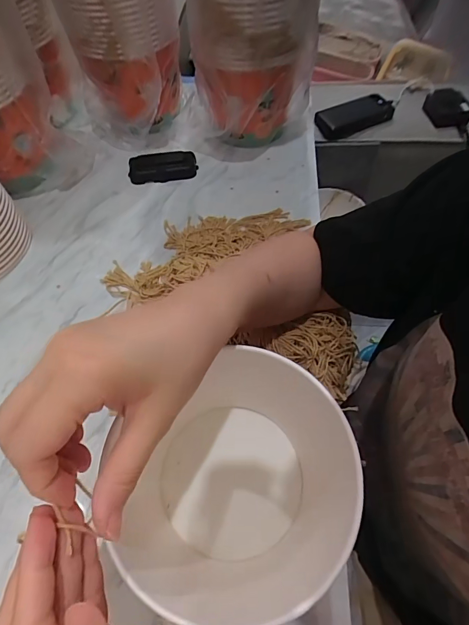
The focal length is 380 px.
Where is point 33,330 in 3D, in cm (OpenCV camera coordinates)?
(-24.4, 2.2, 45.7)

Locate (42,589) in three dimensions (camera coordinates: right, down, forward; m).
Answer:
(-0.090, 0.129, 0.176)

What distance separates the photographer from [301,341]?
390 mm

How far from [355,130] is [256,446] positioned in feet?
2.23

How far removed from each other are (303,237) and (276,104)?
12.25 inches

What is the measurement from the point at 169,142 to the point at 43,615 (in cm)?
66.4

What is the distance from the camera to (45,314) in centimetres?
47.2

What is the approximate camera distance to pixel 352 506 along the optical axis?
32.2 centimetres

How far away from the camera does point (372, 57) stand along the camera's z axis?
1122 millimetres

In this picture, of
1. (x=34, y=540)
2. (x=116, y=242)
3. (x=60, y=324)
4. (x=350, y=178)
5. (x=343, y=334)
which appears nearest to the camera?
(x=34, y=540)

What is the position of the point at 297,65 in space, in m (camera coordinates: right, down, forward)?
(0.091, -0.357, 0.545)

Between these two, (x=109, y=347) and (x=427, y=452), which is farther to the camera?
(x=427, y=452)

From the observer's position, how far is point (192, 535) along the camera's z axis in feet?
1.08

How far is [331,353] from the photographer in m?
0.40

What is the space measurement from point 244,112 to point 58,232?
0.33m

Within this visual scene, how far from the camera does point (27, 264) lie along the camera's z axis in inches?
20.76

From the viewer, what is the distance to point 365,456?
483 millimetres

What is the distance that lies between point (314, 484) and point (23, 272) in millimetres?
455

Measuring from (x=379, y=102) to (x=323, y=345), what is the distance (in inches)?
25.26

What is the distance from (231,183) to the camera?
59.3 centimetres

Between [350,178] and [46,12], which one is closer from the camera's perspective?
[46,12]

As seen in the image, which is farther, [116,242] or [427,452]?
[116,242]

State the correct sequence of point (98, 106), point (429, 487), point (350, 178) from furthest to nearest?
point (350, 178) > point (98, 106) > point (429, 487)
